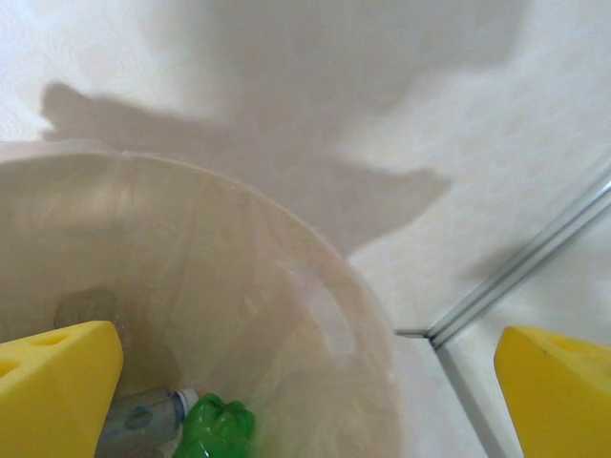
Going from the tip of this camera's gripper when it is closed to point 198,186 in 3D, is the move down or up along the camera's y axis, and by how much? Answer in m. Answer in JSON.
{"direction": "up", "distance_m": 0.060}

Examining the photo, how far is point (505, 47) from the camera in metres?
0.315

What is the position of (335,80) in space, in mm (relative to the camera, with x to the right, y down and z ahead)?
(25, -117, 298)

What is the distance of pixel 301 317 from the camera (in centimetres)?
28.6

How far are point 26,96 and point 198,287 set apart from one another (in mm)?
191

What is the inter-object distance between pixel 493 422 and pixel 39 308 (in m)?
0.679

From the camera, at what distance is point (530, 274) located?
0.611 m

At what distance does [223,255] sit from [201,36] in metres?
0.164

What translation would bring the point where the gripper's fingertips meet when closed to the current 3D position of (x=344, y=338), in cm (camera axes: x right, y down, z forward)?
(2.6, 4.5, 15.7)

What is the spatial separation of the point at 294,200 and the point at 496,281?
1.444 feet

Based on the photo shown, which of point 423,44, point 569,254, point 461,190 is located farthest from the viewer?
point 569,254

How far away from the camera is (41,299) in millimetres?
268

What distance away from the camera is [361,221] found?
1.438 ft

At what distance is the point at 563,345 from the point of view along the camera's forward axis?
82 mm

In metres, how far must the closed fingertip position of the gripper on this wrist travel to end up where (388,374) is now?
0.139

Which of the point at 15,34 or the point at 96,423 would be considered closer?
the point at 96,423

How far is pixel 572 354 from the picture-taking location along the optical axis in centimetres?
7.6

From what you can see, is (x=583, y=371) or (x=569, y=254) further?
(x=569, y=254)

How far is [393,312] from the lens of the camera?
0.639 metres

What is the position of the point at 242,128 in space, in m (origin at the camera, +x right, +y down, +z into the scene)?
(-0.051, -0.082, 0.309)

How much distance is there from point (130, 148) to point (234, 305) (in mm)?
156

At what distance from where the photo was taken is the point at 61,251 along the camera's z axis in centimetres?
26.1

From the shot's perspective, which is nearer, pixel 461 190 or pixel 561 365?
pixel 561 365

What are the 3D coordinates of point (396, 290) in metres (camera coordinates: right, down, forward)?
(0.145, 0.099, 0.587)

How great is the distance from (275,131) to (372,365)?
20.2 centimetres

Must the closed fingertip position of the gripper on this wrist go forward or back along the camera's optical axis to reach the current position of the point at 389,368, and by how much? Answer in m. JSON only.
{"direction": "forward", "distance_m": 0.121}

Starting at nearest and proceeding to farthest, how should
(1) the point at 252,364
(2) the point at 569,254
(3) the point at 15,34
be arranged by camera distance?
(3) the point at 15,34 < (1) the point at 252,364 < (2) the point at 569,254
